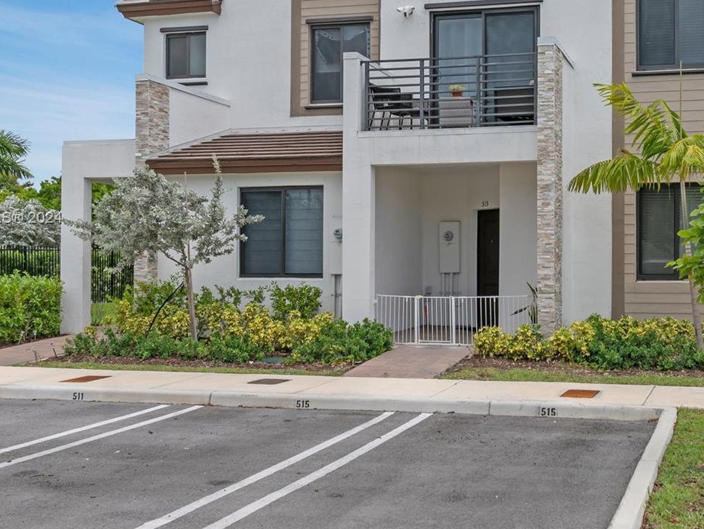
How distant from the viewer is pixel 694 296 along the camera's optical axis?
14.2 metres

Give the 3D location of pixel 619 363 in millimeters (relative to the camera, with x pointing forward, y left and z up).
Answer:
(13661, -3831, -1418)

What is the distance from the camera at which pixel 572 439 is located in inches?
381

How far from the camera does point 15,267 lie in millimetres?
20222

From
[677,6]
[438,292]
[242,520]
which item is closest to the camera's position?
[242,520]

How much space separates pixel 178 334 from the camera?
16.7 meters

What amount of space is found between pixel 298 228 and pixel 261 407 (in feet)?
21.2

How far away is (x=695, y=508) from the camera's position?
6.61 metres

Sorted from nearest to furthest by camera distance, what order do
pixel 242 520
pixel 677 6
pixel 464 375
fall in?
1. pixel 242 520
2. pixel 464 375
3. pixel 677 6

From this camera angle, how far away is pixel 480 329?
1555cm

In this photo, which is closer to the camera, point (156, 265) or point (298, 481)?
point (298, 481)

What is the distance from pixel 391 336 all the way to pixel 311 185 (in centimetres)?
361

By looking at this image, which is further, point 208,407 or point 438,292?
point 438,292

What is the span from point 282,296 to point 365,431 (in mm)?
7246

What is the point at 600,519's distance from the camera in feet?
22.6

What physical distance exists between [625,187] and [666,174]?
128cm

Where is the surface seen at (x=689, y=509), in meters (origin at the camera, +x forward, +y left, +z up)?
(6.59, -2.32, -1.69)

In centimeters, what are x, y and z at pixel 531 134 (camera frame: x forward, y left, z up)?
(1562, -295, 213)

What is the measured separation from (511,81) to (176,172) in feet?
21.3

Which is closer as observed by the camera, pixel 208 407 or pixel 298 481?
pixel 298 481

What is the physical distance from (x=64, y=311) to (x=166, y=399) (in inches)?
301

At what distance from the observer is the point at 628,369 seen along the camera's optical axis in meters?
13.6

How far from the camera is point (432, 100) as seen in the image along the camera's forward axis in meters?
16.3
